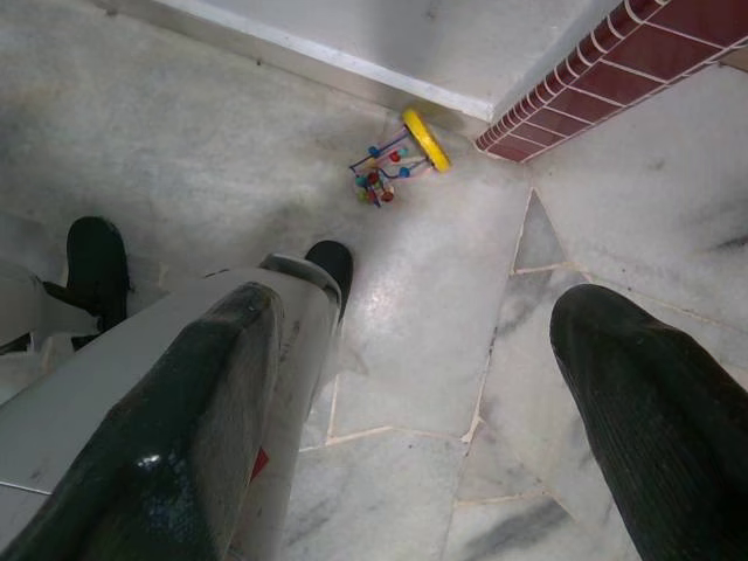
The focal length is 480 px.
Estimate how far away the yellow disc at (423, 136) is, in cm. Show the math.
Physical size ≈ 8.1 cm
Edge pixels: (406, 111), (446, 170)
Size in the image = √((446 − 406)² + (170 − 111)²) = 71 px
Distance = focal length × physical size ÷ size in the image = 480 × 8.1 ÷ 71 = 54.8 cm
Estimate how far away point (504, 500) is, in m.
0.67
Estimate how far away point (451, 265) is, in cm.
63.6
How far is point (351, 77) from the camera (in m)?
0.55
